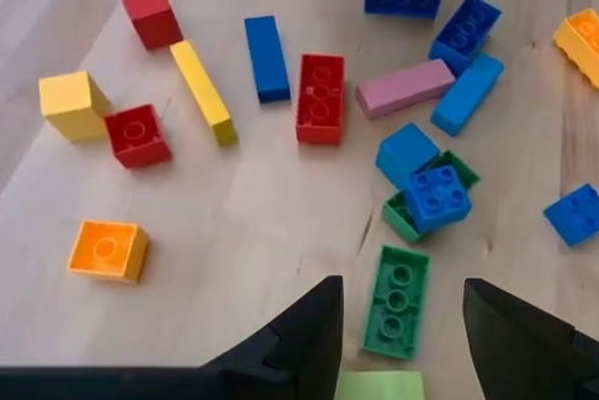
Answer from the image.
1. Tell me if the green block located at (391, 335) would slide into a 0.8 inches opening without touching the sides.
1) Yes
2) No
2
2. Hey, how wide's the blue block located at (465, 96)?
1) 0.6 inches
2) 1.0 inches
2
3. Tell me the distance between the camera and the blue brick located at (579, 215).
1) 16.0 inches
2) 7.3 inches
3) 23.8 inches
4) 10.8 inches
4
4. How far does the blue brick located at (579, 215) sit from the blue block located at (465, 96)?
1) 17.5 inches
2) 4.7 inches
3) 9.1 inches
2
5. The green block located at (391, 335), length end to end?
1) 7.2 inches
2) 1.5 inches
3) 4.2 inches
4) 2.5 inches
4
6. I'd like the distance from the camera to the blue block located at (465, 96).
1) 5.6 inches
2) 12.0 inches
2
